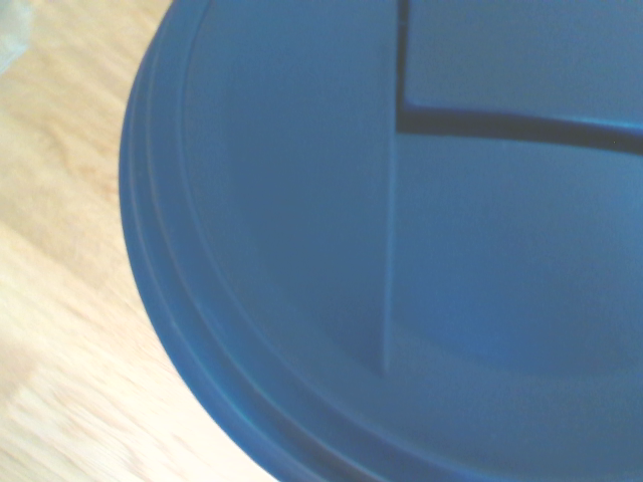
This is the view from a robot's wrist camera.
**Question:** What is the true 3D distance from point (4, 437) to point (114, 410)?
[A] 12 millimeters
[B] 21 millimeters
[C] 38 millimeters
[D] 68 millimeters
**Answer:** D

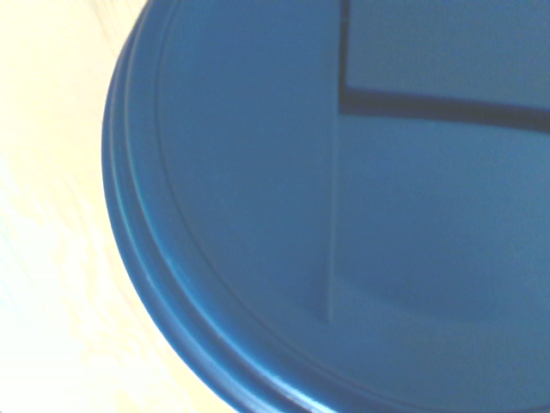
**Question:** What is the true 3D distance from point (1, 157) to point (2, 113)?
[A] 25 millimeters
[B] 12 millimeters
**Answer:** A

